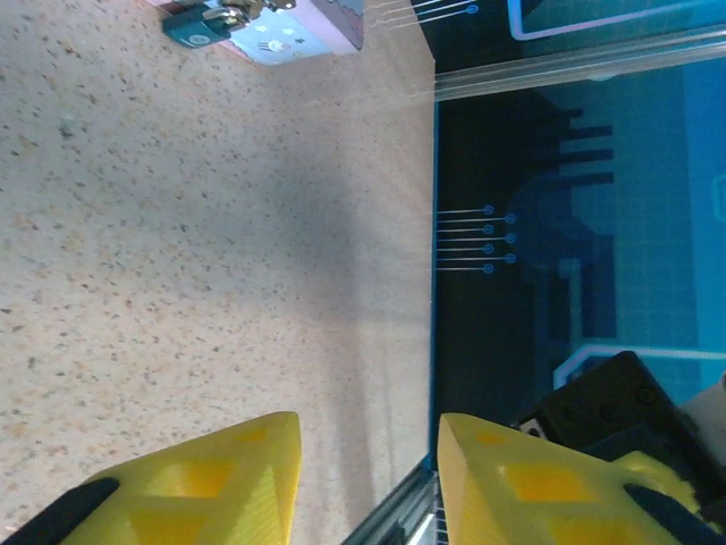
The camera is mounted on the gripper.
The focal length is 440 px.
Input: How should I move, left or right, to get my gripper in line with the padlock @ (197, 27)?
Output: left
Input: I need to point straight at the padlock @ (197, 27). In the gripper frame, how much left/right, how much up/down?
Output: left by 0.089 m, up by 0.082 m
